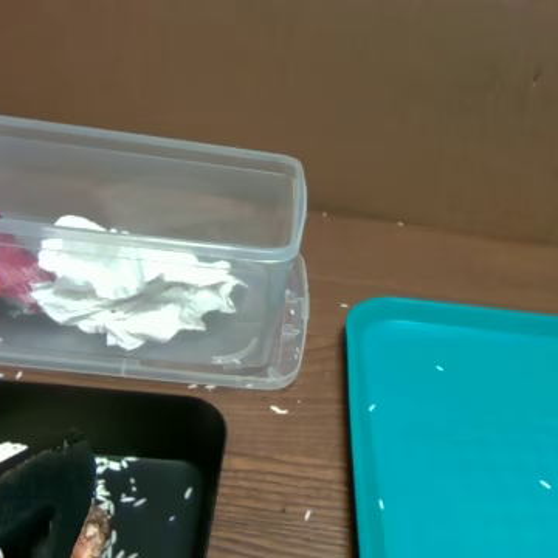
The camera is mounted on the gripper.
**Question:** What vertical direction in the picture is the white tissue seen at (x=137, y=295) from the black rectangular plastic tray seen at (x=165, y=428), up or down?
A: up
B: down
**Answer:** A

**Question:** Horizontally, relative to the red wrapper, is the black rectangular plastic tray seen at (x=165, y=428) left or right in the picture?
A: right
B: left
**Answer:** A

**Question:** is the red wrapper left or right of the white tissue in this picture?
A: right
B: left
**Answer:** B

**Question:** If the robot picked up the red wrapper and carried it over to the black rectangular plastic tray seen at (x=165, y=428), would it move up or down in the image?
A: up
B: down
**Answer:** B

